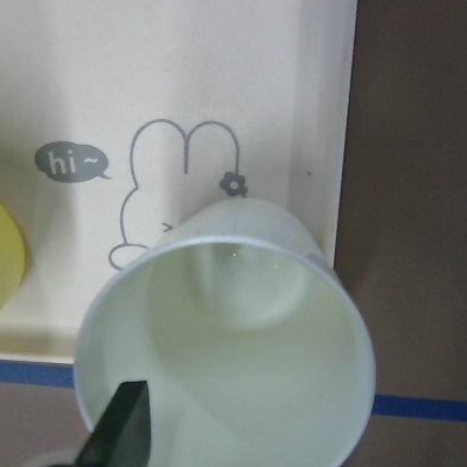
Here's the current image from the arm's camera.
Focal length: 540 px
the white IKEA cup distance from viewpoint: 22.6 cm
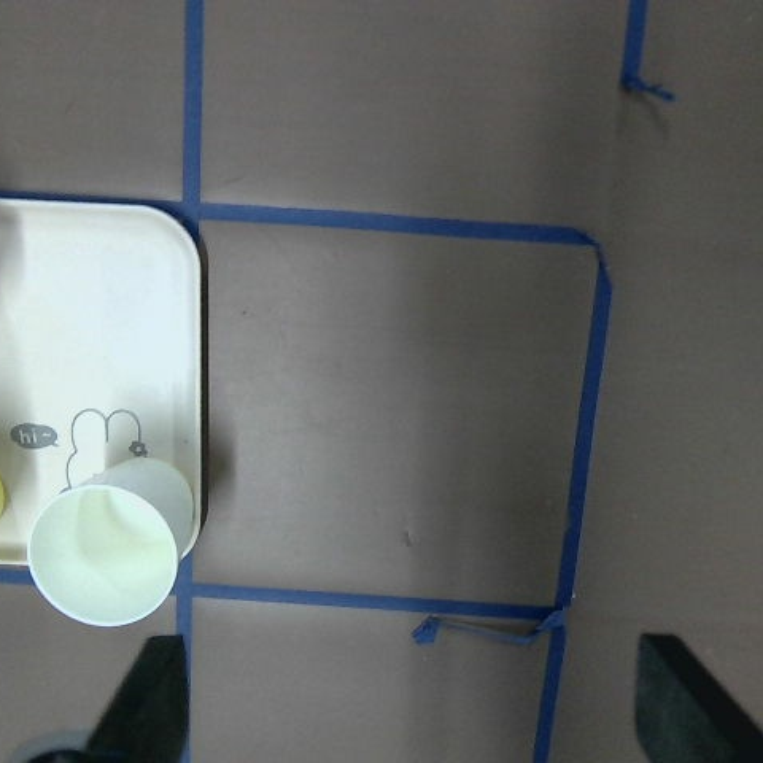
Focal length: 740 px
the white IKEA cup at [108, 544] distance from viewpoint: 44.9 cm
